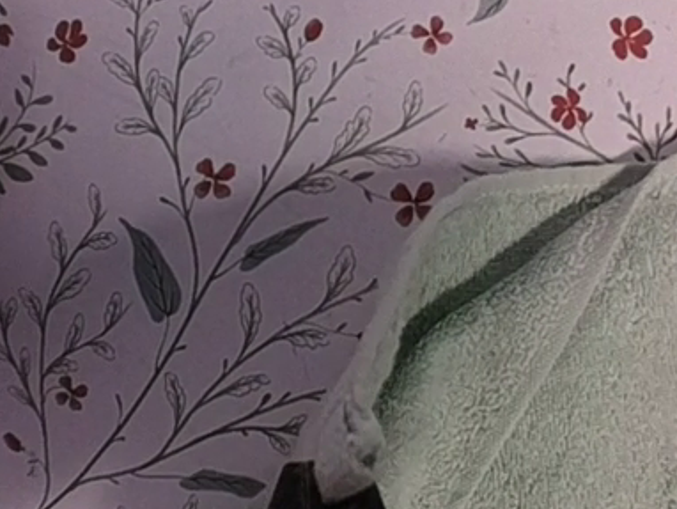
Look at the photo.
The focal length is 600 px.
The point at (491, 399) is how far from the camera? Answer in mm. A rough figure will do. Digits only.
167
the depth at the green towel seen at (631, 368)? Answer in mm. A rough figure will do. Digits only.
164
Guess how far the point at (319, 48) is from the lens. Answer in mm. A rough figure will do. Digits only.
185
please estimate depth for the point at (438, 64)
Answer in mm. A rough figure will do. Digits only.
182
